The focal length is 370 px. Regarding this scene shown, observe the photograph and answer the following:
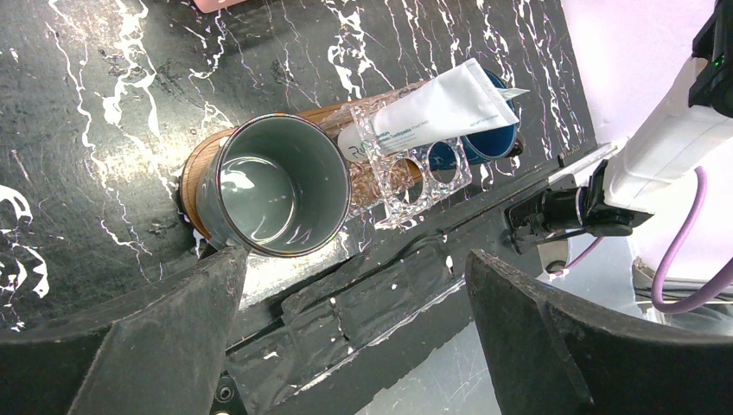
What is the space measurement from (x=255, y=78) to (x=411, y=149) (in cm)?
16.3

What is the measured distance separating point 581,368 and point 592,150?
75.9 cm

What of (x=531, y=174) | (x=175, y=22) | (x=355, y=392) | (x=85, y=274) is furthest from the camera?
(x=531, y=174)

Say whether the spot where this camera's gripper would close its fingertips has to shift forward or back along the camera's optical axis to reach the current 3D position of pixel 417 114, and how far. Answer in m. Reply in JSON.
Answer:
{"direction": "forward", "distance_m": 0.098}

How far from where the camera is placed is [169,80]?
0.304 meters

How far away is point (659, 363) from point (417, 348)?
1.293 feet

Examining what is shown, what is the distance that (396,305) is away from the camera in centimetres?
41.6

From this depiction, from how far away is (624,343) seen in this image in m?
0.061

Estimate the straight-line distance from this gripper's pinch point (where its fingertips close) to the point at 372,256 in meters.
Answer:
0.263

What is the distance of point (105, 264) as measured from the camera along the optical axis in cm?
27.1

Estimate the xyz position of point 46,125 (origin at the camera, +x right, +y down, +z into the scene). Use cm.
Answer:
(-22.0, -6.0, 25.8)

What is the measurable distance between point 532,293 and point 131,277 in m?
0.285

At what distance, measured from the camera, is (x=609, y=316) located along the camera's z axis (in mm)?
81

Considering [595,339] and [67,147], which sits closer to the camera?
[595,339]

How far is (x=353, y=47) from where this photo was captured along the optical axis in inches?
16.15

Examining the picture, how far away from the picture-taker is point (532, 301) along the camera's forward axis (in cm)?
9.2

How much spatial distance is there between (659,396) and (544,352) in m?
0.031

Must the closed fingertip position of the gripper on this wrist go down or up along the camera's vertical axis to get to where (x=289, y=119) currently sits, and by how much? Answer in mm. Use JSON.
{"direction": "up", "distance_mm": 76}

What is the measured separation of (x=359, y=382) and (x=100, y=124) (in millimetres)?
323

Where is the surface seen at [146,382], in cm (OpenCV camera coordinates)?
(-4.7, 3.8, 8.1)

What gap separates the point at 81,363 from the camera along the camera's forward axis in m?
0.062

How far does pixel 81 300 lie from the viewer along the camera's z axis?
26.1 centimetres

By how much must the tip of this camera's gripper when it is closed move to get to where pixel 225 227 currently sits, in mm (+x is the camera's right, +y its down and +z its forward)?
(-76, -8, 67)

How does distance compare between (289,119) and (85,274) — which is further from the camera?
(85,274)

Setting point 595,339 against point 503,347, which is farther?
point 503,347

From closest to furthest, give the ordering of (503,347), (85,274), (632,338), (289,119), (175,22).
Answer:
1. (632,338)
2. (503,347)
3. (289,119)
4. (85,274)
5. (175,22)

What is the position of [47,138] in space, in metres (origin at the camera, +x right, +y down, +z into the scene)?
(-0.219, -0.051, 0.258)
